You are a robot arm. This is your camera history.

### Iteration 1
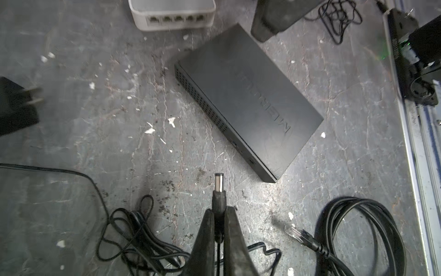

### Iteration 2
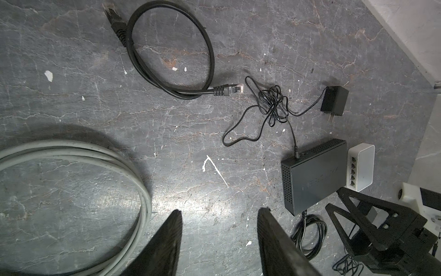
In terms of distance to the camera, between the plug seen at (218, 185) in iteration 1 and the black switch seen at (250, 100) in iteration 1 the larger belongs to the black switch.
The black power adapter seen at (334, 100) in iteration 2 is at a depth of 300 millimeters.
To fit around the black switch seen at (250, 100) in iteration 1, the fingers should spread 105 millimeters.
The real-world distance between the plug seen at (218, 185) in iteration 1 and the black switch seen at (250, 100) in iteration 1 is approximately 110 millimeters.
